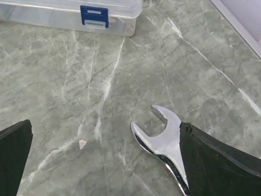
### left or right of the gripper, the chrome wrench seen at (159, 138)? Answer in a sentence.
In this image, the chrome wrench seen at (159, 138) sits on the gripper's right.

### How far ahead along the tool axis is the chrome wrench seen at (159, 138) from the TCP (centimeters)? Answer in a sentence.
The axial distance from the jaws to the chrome wrench seen at (159, 138) is 2.9 cm.

